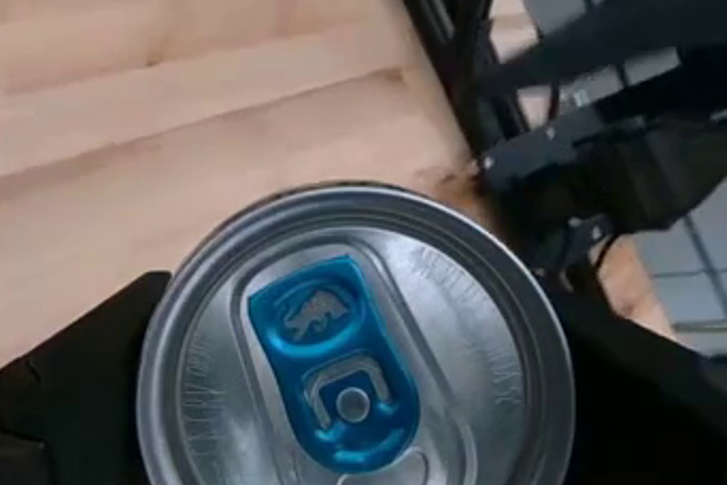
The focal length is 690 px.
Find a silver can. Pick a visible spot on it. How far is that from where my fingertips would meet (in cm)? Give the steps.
Where the fingertips would meet: pixel (345, 295), depth ~ 10.9 cm
Silver can: pixel (358, 369), depth ~ 7.9 cm
Ahead = object depth - fingertip depth = 7.9 - 10.9 = -3.0 cm
Right of the fingertips ~ -0.1 cm
Down from the fingertips ~ 0.3 cm
Straight-line distance = sqrt(ahead**2 + right**2 + down**2) = sqrt((-3.0)**2 + (-0.1)**2 + 0.3**2) = 3.0 cm
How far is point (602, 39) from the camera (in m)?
0.128
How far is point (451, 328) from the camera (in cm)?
8.1
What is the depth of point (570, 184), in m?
0.573
